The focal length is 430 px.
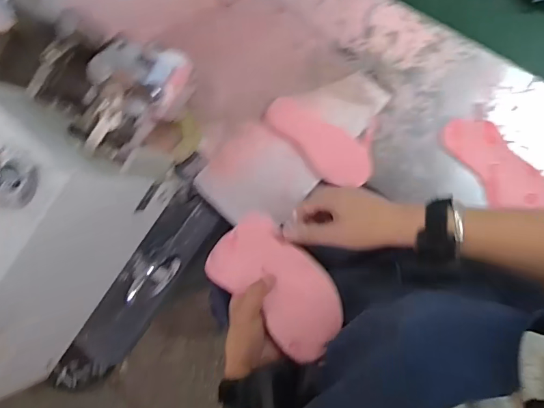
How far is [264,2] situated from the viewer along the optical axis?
2.092 ft

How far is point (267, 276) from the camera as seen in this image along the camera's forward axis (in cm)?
48.9

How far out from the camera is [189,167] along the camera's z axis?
68.4cm

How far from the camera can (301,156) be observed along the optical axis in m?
0.620

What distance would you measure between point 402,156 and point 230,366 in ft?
1.165

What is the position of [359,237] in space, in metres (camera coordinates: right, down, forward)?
(0.094, 0.036, 0.455)

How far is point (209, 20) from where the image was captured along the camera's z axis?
659 mm

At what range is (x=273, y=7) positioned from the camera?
634mm

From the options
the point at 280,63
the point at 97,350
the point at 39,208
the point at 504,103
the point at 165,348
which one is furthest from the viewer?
the point at 165,348

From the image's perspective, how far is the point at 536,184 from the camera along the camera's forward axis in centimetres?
53.8

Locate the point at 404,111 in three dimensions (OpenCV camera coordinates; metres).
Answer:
(0.188, -0.131, 0.592)

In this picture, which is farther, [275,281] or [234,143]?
[234,143]

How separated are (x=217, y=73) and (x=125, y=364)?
1.228m

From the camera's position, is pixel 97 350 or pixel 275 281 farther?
pixel 97 350

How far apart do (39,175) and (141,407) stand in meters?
1.412

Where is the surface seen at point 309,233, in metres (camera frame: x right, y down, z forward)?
(0.042, 0.033, 0.473)

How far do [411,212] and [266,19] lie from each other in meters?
0.370

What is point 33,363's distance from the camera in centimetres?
62.6

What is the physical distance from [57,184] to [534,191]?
0.569 meters

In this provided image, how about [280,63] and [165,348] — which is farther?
[165,348]

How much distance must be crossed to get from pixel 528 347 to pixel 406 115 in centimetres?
38.8

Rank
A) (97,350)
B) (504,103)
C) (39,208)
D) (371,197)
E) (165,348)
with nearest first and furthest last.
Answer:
(39,208) → (371,197) → (504,103) → (97,350) → (165,348)

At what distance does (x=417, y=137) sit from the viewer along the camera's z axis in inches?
23.18
